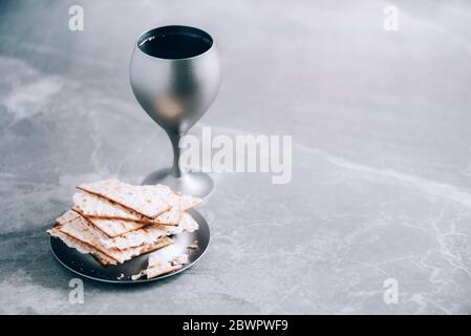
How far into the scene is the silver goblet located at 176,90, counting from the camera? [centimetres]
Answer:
About 100.7 cm.
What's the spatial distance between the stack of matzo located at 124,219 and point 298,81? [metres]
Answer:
Estimated: 0.393 m.
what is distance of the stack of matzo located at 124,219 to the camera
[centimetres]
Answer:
Maybe 96.0 cm.
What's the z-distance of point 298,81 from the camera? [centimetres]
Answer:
Close to 128.6 cm.
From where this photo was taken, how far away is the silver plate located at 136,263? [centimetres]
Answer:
96.1 cm from the camera.
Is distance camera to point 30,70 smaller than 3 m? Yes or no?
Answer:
Yes.
